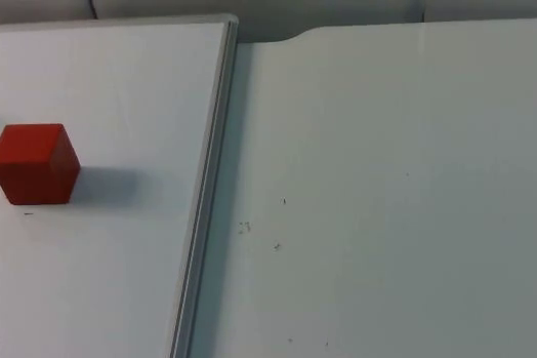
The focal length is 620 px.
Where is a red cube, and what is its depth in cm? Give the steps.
Position in the image: (35, 162)
Edge pixels: (35, 124), (35, 204)
Size in pixels = 204 - 124 = 80 px
Physical size ~ 6.7 cm
Depth = focal length * physical size / size in pixels = 620 * 6.7 / 80 = 51.9 cm
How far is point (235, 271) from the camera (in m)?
0.498
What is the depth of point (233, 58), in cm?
68.6
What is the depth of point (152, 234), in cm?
51.8
